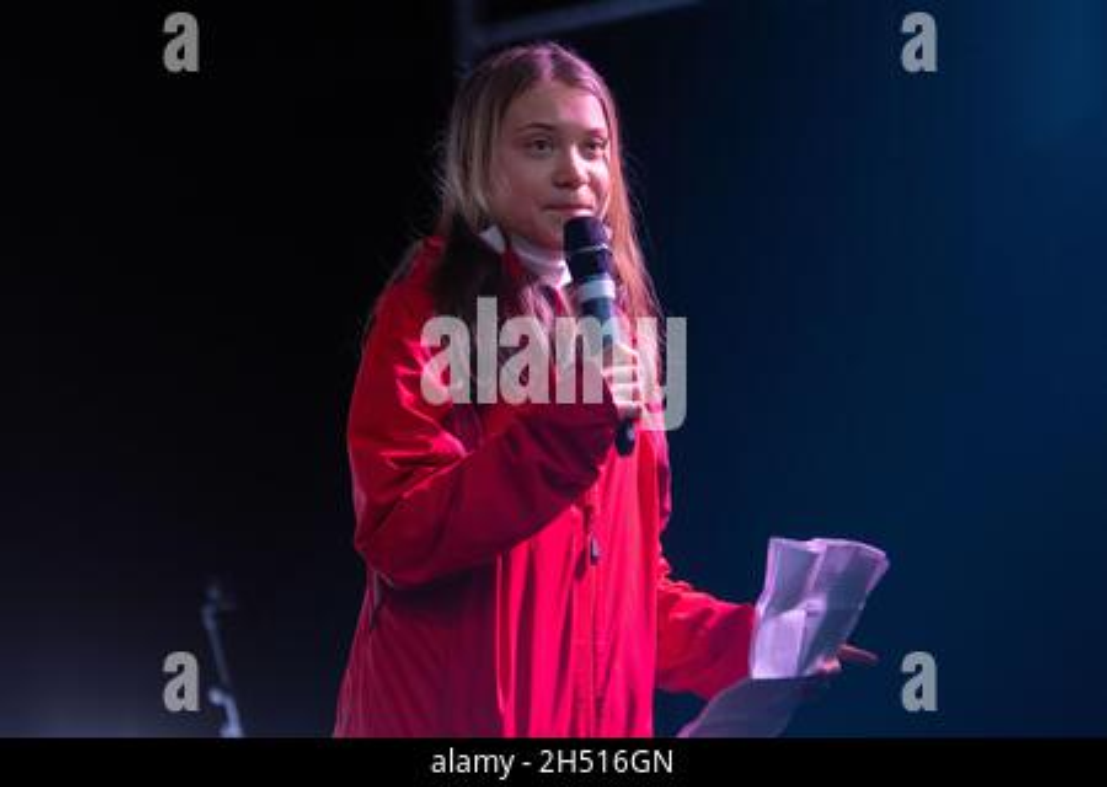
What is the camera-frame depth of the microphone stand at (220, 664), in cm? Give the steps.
Opposite edges: (209, 584), (230, 737)
Actual size across the line of sight ≈ 19.1 cm
Apparent size = √((230 − 209)² + (737 − 584)²) = 154 px
Focal length ≈ 4770 px
Depth = focal length × actual size / apparent size = 4770 × 19.1 / 154 = 591.6 cm
